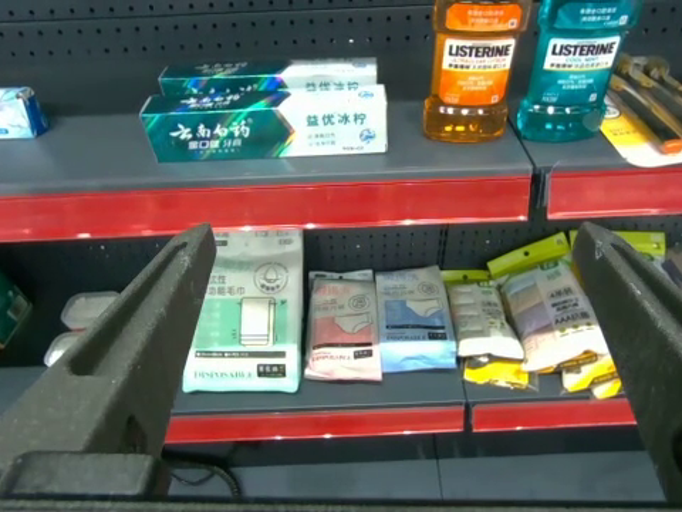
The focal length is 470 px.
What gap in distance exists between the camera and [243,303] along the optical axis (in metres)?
0.729

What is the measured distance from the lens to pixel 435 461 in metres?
0.991

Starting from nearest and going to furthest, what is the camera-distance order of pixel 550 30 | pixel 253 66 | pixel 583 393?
pixel 550 30 < pixel 253 66 < pixel 583 393

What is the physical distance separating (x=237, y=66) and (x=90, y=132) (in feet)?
0.543

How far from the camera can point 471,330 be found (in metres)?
0.742

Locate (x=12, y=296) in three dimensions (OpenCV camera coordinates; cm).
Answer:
(-56.6, 7.0, 82.5)

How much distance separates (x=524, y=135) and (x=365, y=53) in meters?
0.286

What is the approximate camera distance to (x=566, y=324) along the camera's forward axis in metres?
0.696

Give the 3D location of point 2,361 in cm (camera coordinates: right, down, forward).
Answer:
(-57.1, 17.9, 80.9)

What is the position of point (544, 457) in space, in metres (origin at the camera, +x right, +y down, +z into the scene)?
(0.428, 0.423, 0.974)

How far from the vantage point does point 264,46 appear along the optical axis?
0.613 metres

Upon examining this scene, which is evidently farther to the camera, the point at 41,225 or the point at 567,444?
the point at 567,444

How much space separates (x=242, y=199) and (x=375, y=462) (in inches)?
31.67

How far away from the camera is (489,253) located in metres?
0.840

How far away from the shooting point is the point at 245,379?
0.713 m

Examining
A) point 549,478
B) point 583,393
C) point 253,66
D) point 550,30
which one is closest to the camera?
point 550,30

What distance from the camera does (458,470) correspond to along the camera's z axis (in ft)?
3.189

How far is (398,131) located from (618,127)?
0.201 meters

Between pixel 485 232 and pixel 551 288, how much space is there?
144 millimetres

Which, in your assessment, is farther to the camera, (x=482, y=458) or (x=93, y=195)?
(x=482, y=458)

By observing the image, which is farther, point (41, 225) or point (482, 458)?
point (482, 458)

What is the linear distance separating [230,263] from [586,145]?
52.3cm

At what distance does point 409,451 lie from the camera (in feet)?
3.226
